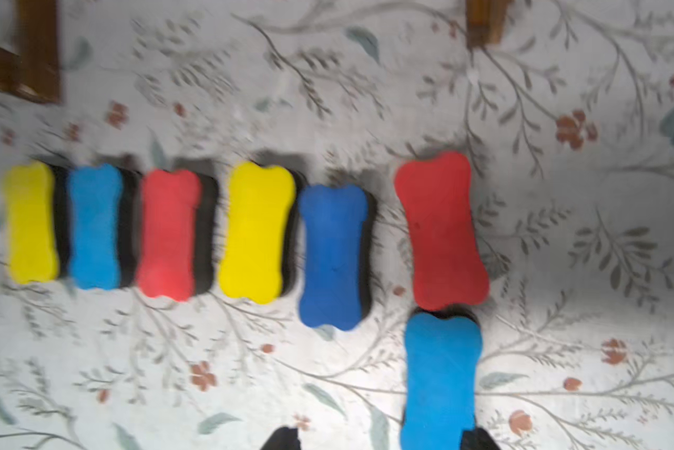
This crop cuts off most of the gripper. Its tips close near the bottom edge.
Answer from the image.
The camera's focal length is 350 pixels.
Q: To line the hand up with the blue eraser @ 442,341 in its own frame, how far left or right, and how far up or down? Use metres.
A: 0.03m to the right, 0.03m down
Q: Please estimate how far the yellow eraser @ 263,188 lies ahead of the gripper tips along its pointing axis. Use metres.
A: 0.12m
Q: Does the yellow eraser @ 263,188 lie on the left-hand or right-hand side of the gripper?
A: left
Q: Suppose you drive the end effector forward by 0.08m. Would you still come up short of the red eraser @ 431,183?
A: yes
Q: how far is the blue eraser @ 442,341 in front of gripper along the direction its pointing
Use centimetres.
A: 7cm
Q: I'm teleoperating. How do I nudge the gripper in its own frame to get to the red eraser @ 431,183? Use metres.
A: 0.02m to the right, 0.04m up, 0.11m forward
